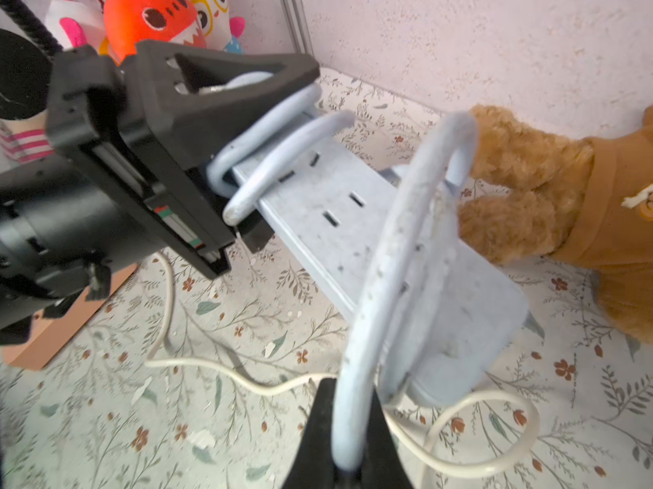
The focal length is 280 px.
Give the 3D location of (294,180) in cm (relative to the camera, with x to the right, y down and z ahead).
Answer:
(-1.3, -2.5, 11.3)

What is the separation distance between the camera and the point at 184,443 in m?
0.296

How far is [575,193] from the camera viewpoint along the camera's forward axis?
240 millimetres

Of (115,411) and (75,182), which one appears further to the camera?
(115,411)

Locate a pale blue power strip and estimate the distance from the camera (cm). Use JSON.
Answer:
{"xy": [330, 221], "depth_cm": 10.2}

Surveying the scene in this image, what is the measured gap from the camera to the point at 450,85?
43.5 cm

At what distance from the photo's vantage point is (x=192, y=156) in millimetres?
113

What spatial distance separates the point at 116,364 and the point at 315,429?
399 mm

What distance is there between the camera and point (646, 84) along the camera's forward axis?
275 millimetres

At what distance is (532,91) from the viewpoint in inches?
14.04

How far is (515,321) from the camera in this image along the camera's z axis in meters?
0.076

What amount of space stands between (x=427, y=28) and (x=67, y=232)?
1.630 feet

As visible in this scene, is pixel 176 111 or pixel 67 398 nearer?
pixel 176 111

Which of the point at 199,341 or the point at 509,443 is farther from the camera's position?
the point at 199,341

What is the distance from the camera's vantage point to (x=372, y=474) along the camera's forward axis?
5.9 centimetres

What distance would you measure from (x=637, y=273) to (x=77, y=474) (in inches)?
22.69

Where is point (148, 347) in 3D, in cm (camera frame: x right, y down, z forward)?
(-22.0, 12.0, 36.3)

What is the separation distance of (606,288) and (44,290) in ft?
1.311
